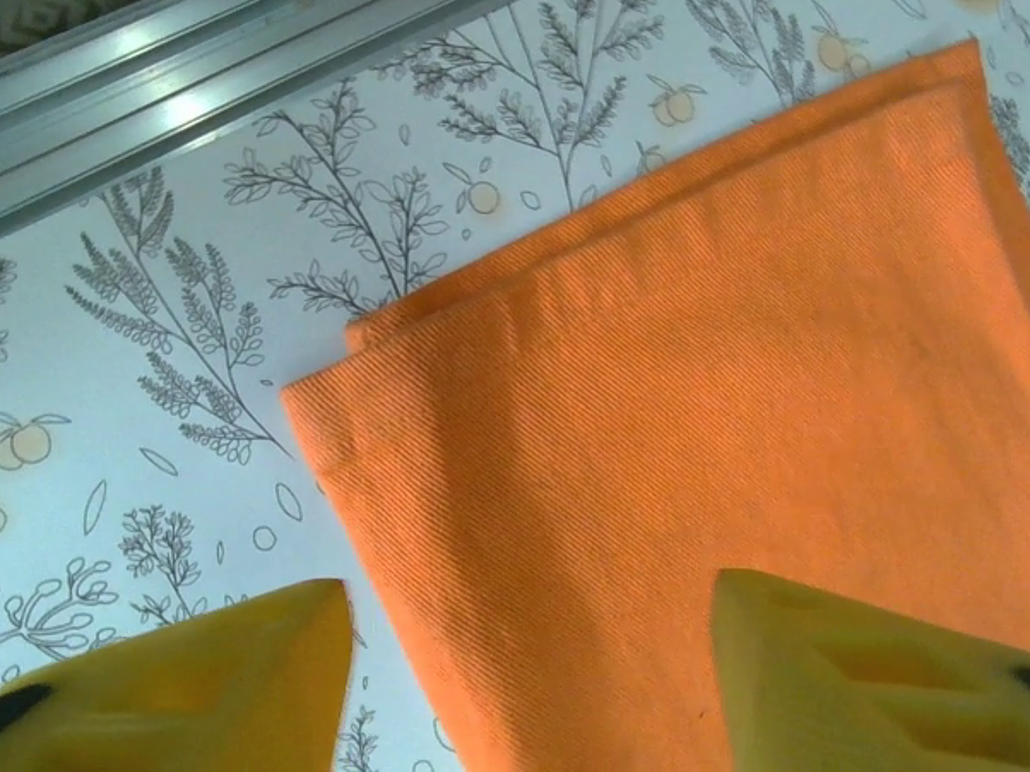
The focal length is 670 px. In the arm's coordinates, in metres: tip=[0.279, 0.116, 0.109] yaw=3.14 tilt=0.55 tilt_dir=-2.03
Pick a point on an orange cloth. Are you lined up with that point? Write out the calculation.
Orange cloth: at (774, 360)
Spot straight below the gripper: (440, 505)
Error right in the image ≈ 0.107 m
Error up in the image ≈ 0.038 m
Image right, in the arm's axes = (cos(yaw), sin(yaw)) = (cos(3.14), sin(3.14)) = (-1.000, 0.002)
Image up, in the arm's axes = (-sin(yaw), cos(yaw)) = (-0.002, -1.000)
Move = error right × image right + error up × image up = 0.107 × (-1.000, 0.002) + 0.038 × (-0.002, -1.000) = (-0.107, -0.038) m
Goal = tip + move = (0.279, 0.116) + (-0.107, -0.038) = (0.172, 0.078) m
Distance to move = √((-0.107)² + (-0.038)²) = 0.114 m
Lined up (within 0.02 m)? 0.114 ≥ 0.02, so no
